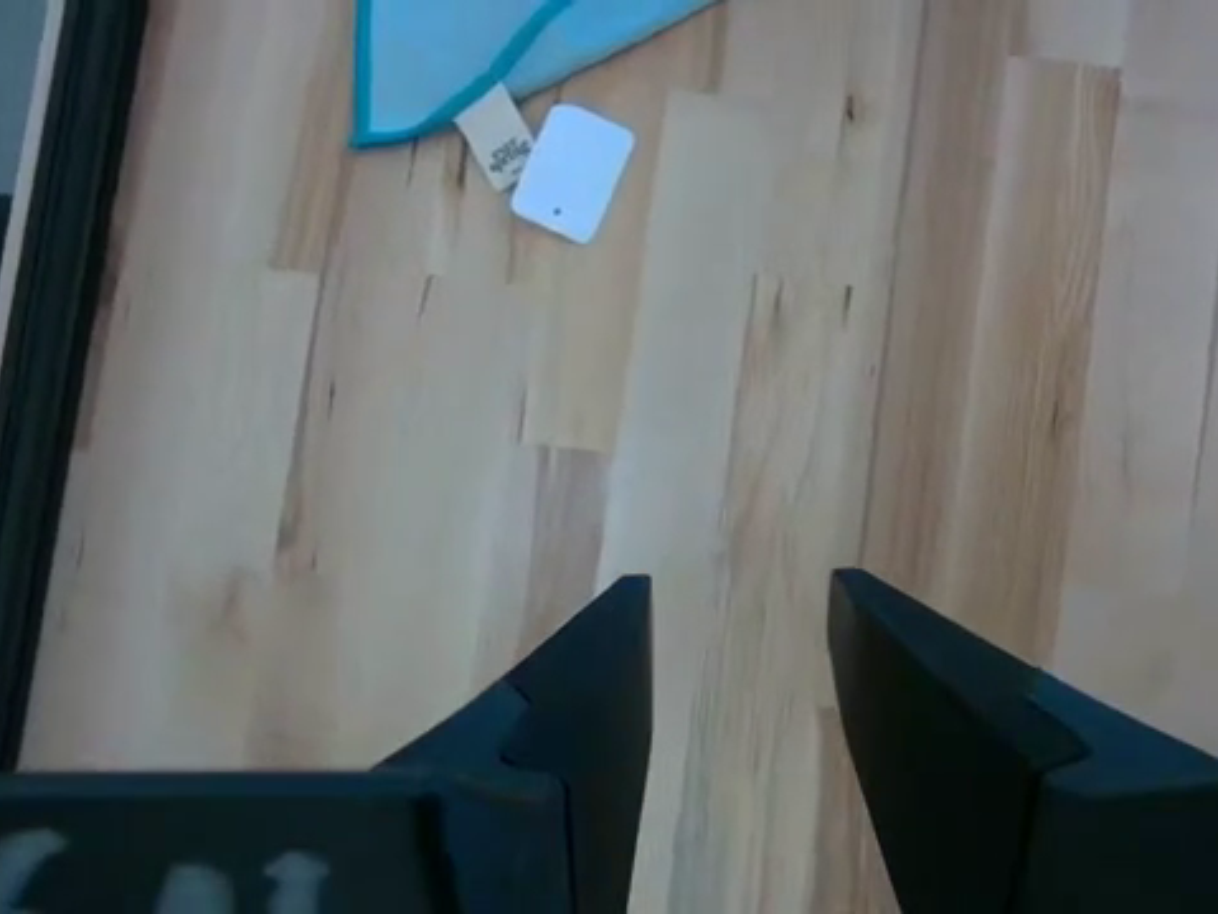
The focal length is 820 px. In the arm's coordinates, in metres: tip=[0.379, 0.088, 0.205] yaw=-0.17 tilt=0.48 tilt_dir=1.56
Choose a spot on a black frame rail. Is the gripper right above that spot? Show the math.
Black frame rail: pixel (16, 382)
Going straight down, the gripper lands at: (732, 582)
Gap right in the picture ≈ -0.283 m
Gap up in the picture ≈ 0.078 m
Picture right, in the arm's axes = (cos(yaw), sin(yaw)) = (cos(-0.17), sin(-0.17)) = (0.986, -0.169)
Picture up, in the arm's axes = (-sin(yaw), cos(yaw)) = (0.169, 0.986)
Move = gap right × picture right + gap up × picture up = -0.283 × (0.986, -0.169) + 0.078 × (0.169, 0.986) = (-0.266, 0.125) m
Target = tip + move = (0.379, 0.088) + (-0.266, 0.125) = (0.113, 0.213) m
Distance to move = √((-0.266)² + 0.125²) = 0.294 m
Lined up (within 0.02 m)? 0.294 ≥ 0.02, so no
